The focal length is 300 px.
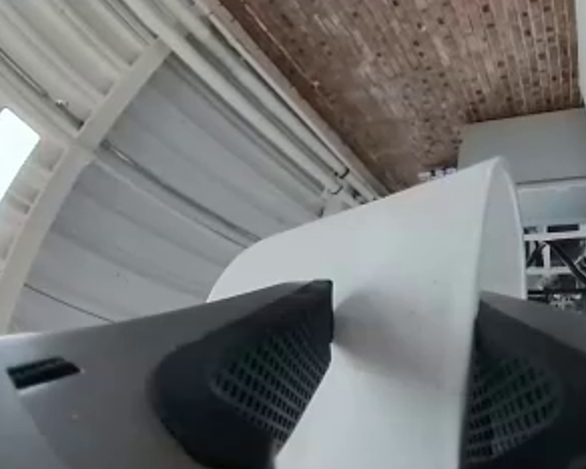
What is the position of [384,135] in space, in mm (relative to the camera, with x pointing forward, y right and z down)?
(2100, 660, -721)

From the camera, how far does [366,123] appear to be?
6.717 feet

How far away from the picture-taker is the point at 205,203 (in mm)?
2003

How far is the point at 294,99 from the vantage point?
200.2 cm

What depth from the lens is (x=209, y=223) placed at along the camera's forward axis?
203.0cm

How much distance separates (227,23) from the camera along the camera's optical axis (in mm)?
1573

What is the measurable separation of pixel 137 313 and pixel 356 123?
1.83m

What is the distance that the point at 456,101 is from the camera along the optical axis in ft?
4.99

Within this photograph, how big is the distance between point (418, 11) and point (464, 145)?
84.7 centimetres

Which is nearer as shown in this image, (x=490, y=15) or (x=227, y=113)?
(x=490, y=15)

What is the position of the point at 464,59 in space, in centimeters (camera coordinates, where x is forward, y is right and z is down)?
(122.0, 87.2, -89.4)

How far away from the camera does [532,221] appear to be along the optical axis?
58.24 inches

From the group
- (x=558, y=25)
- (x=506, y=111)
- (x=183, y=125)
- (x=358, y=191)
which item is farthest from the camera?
(x=358, y=191)

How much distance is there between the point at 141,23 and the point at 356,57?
131.0cm

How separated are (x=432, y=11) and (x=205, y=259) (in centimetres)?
190.9

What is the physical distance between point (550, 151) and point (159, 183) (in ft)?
7.17

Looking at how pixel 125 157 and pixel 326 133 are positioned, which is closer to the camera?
pixel 125 157

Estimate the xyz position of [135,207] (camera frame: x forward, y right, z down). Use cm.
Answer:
(168.5, -85.6, -10.9)

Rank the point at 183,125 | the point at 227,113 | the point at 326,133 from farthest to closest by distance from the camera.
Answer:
the point at 326,133 > the point at 227,113 > the point at 183,125

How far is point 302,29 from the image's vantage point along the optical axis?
1.46 m

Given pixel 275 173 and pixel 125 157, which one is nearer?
pixel 125 157

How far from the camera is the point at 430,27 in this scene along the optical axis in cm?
113.3

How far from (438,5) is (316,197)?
1.87m
